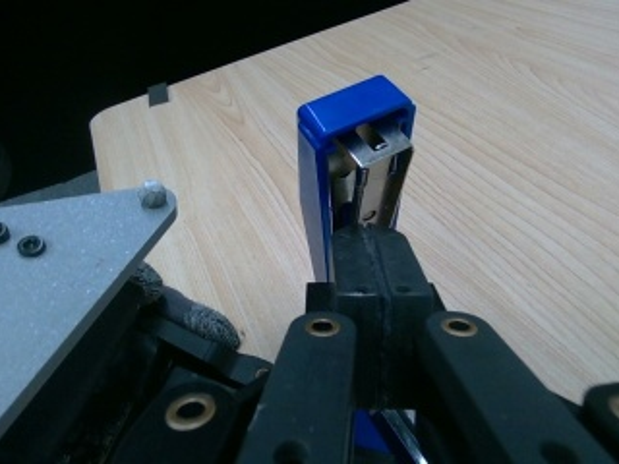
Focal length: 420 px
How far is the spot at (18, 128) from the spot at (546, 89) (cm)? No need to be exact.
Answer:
133 centimetres
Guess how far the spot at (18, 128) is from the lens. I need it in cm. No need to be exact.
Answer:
119 centimetres
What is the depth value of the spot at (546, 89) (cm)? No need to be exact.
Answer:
32 centimetres
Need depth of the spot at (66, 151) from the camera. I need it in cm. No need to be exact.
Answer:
127 centimetres
